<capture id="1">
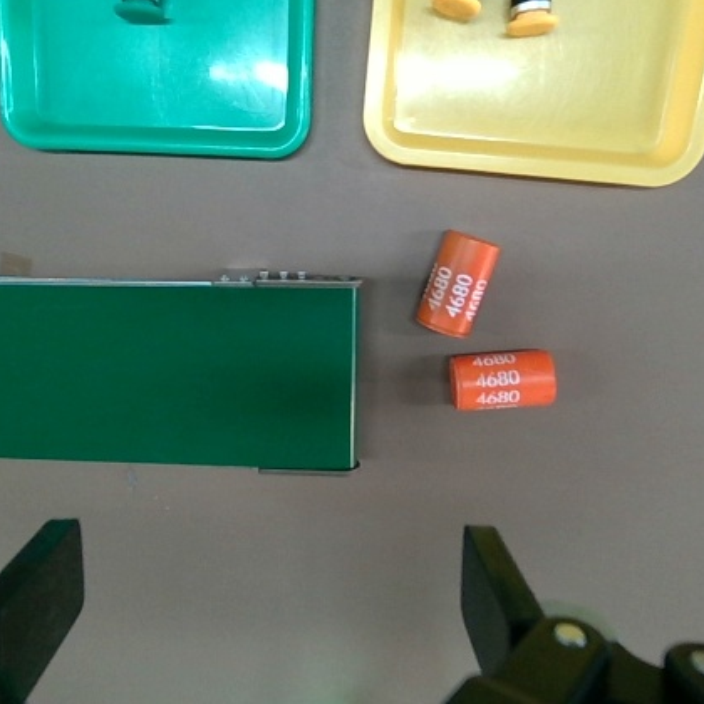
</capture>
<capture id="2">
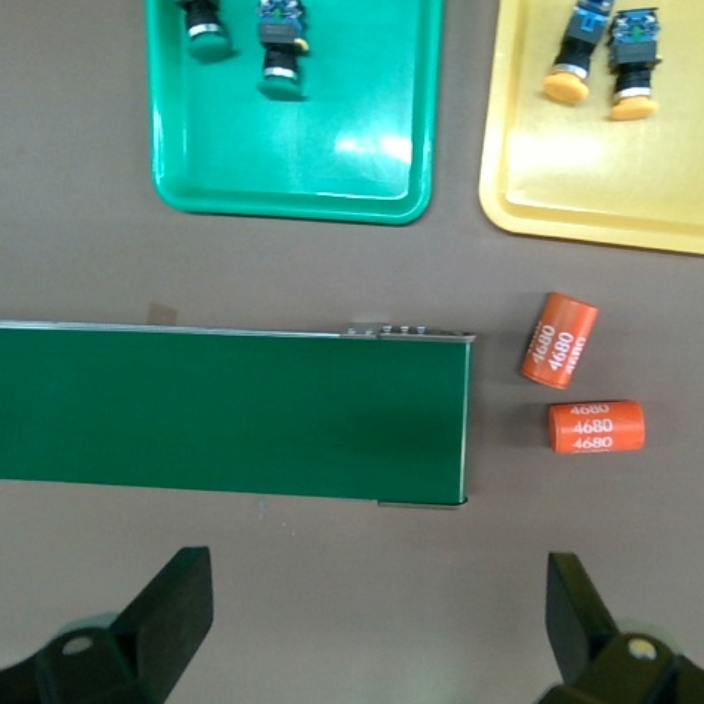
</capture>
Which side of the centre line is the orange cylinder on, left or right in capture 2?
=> right
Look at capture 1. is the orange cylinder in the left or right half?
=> right
